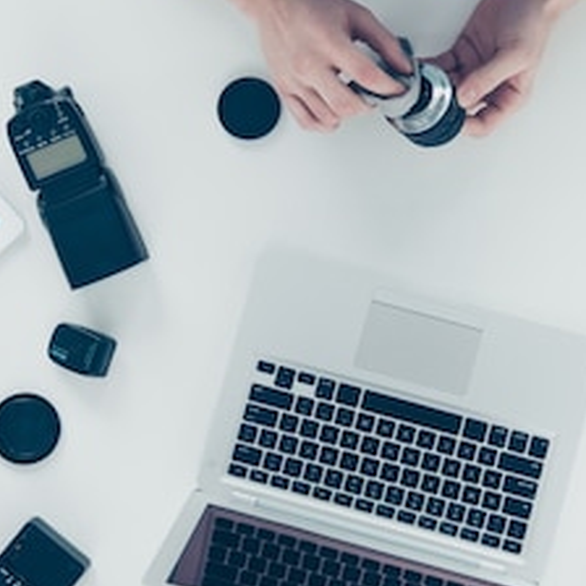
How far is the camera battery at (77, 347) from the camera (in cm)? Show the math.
Opposite edges: (48, 340), (113, 360)
Actual size ≈ 6.5 cm
Size in the image = √((113 − 48)² + (360 − 340)²) = 68 px
Focal length ≈ 1140 px
Depth = focal length × actual size ÷ size in the image = 1140 × 6.5 ÷ 68 = 109.0 cm
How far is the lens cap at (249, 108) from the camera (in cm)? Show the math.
Opposite edges: (215, 108), (282, 108)
Actual size ≈ 6.5 cm
Size in the image = 282 − 215 = 67 px
Depth = focal length × actual size ÷ size in the image = 1140 × 6.5 ÷ 67 = 110.6 cm
